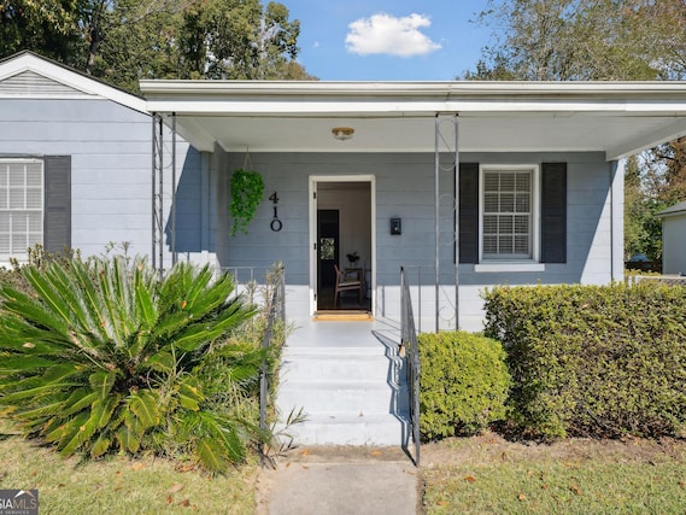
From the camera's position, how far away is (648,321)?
3.93 m

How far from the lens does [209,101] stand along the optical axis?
4676 millimetres

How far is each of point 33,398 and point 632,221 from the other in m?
25.4

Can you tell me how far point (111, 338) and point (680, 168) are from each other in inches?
1008

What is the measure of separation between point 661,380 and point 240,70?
17561 millimetres

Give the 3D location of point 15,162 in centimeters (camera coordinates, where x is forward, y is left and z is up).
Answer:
(647, 441, 128)

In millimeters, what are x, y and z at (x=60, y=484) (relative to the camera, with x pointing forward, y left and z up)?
(3232, 1899, -1526)

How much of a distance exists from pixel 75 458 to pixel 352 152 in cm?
489

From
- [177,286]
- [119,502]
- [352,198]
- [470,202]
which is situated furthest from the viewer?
[352,198]

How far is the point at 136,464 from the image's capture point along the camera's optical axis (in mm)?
3490

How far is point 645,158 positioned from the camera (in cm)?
2296

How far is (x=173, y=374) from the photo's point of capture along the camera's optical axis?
364 centimetres

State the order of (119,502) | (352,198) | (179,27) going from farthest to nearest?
1. (179,27)
2. (352,198)
3. (119,502)

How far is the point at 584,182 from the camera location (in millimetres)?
6883

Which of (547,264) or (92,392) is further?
(547,264)

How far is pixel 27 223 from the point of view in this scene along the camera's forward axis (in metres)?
6.49

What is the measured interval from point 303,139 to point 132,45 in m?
13.9

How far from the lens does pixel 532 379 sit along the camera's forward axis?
3912 millimetres

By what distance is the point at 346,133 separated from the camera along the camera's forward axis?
228 inches

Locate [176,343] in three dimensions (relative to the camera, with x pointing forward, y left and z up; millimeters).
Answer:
(3705, 1286, -662)

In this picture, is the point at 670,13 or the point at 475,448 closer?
the point at 475,448

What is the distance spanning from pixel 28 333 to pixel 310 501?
7.82 feet
